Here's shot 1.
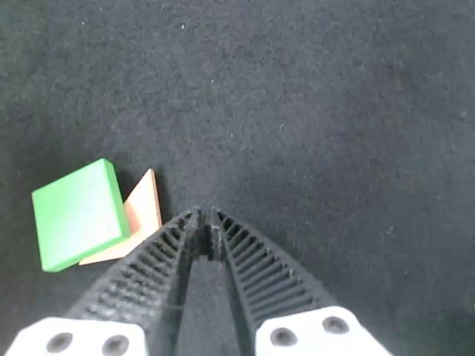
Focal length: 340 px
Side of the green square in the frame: left.
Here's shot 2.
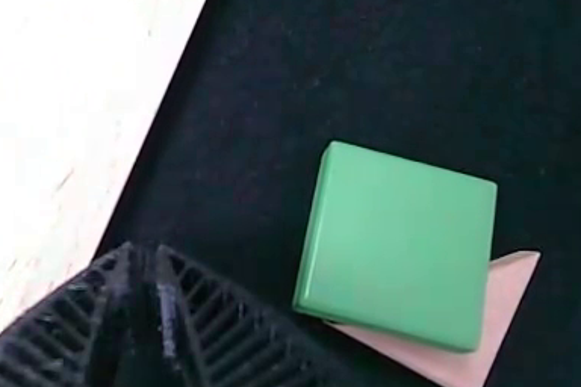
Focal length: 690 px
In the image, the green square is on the right.
